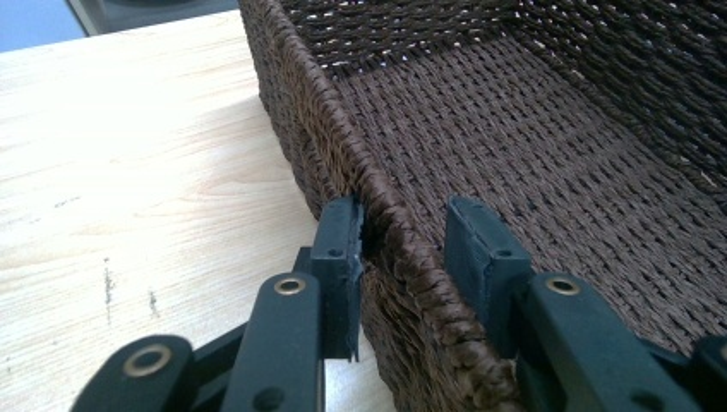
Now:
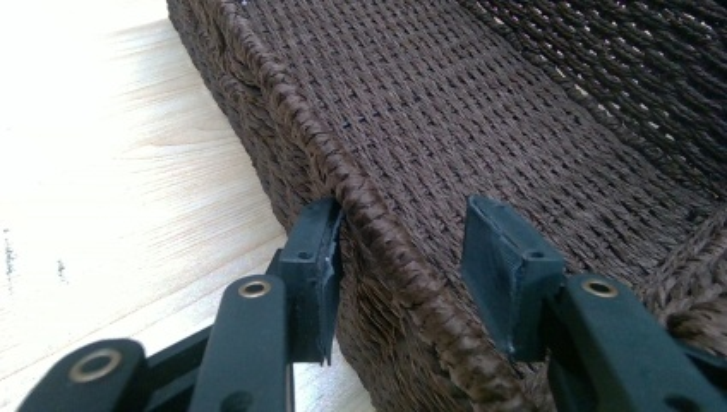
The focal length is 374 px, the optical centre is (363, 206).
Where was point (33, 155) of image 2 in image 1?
[129, 187]
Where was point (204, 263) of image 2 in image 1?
hidden
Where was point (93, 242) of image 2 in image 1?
[181, 276]
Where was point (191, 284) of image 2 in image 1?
hidden
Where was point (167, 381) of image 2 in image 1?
on the gripper
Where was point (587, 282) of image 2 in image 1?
on the gripper
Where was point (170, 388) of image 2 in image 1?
on the gripper
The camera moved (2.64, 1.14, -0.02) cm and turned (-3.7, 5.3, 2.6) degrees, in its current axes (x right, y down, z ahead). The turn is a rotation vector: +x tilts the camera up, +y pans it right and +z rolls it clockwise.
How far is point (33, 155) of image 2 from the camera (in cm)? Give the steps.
In image 1: (129, 187)
Lens distortion: small
With the camera's turn undone = (129, 187) rotated by (3.7, -5.3, -2.6) degrees = (75, 173)
Parallax in x = 75 - 33 = 42 px
Pixels from centre = 75 - 363 = -288 px
Depth = (focal length * move right - pixels from centre * move ahead) / parallax = (374 * 2.64 - (-288) * (-0.02)) / 42 = (987.36 - 5.76) / 42 = 981.6 / 42 = 23.4 cm
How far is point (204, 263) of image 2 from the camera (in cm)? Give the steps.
In image 1: hidden, so can't triangulate
Depth ≈ 19.6 cm
